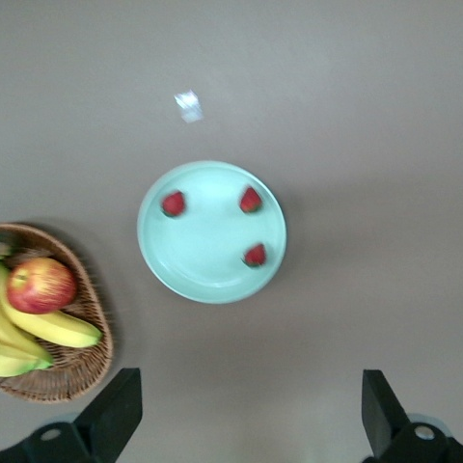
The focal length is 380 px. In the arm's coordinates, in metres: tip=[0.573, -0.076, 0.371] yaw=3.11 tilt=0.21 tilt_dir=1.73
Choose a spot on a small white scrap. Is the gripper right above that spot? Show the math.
Small white scrap: at (188, 106)
Going straight down, the gripper lands at: (258, 205)
Gap right in the image: about -0.086 m
Gap up in the image: about 0.129 m
Image right, in the arm's axes = (cos(yaw), sin(yaw)) = (cos(3.11), sin(3.11)) = (-1.000, 0.032)
Image up, in the arm's axes = (-sin(yaw), cos(yaw)) = (-0.032, -1.000)
Move = gap right * image right + gap up * image up = -0.086 * (-1.000, 0.032) + 0.129 * (-0.032, -1.000) = (0.082, -0.132) m
New position = tip + move = (0.573, -0.076) + (0.082, -0.132) = (0.655, -0.208) m
Length of the move = sqrt(0.082^2 + (-0.132)^2) = 0.155 m
Lined up (within 0.02 m)? 0.155 >= 0.02, so no
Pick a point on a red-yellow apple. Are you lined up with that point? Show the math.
Red-yellow apple: at (40, 285)
Going straight down, the gripper lands at: (258, 205)
Gap right in the image: about -0.282 m
Gap up in the image: about -0.089 m
Image right, in the arm's axes = (cos(yaw), sin(yaw)) = (cos(3.11), sin(3.11)) = (-1.000, 0.032)
Image up, in the arm's axes = (-sin(yaw), cos(yaw)) = (-0.032, -1.000)
Move = gap right * image right + gap up * image up = -0.282 * (-1.000, 0.032) + (-0.089) * (-0.032, -1.000) = (0.285, 0.080) m
New position = tip + move = (0.573, -0.076) + (0.285, 0.080) = (0.858, 0.004) m
Length of the move = sqrt(0.285^2 + 0.080^2) = 0.296 m
Lined up (within 0.02 m)? 0.296 >= 0.02, so no
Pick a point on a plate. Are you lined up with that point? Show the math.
Plate: at (206, 256)
Going straight down, the gripper lands at: (258, 205)
Gap right in the image: about -0.076 m
Gap up in the image: about -0.074 m
Image right, in the arm's axes = (cos(yaw), sin(yaw)) = (cos(3.11), sin(3.11)) = (-1.000, 0.032)
Image up, in the arm's axes = (-sin(yaw), cos(yaw)) = (-0.032, -1.000)
Move = gap right * image right + gap up * image up = -0.076 * (-1.000, 0.032) + (-0.074) * (-0.032, -1.000) = (0.078, 0.072) m
New position = tip + move = (0.573, -0.076) + (0.078, 0.072) = (0.651, -0.004) m
Length of the move = sqrt(0.078^2 + 0.072^2) = 0.106 m
Lined up (within 0.02 m)? 0.106 >= 0.02, so no
